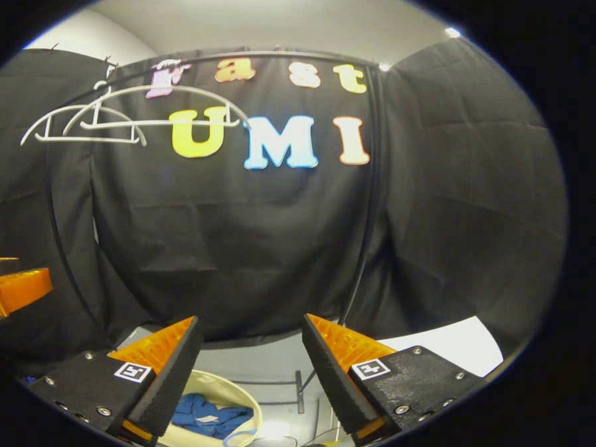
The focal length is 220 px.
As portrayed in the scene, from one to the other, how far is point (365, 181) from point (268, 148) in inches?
20.34

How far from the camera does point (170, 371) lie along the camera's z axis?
2.32 inches

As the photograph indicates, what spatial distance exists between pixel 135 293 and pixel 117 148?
0.912 meters

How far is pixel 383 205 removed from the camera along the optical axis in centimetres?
106.6

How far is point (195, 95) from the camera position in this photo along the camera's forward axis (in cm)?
83.8

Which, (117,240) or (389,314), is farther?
(389,314)

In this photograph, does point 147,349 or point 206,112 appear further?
point 206,112

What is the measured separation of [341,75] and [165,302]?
1724 mm

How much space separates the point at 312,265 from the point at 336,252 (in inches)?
5.69

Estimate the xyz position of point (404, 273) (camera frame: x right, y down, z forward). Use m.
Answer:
(0.549, 0.268, 0.957)

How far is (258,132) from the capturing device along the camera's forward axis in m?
0.938

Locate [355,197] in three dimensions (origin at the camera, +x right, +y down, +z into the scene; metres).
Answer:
(0.299, -0.149, 1.064)

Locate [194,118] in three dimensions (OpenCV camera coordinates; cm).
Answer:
(-47.8, -60.5, 85.6)

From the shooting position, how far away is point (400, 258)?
974 mm

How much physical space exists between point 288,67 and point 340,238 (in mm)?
1096

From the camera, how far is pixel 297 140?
0.974 meters

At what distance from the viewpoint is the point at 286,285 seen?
1.043 metres

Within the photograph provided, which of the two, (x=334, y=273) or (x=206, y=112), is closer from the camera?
(x=206, y=112)

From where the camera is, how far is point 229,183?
0.929 metres

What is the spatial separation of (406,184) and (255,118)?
2.633 ft

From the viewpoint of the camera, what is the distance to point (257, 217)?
95.9 centimetres
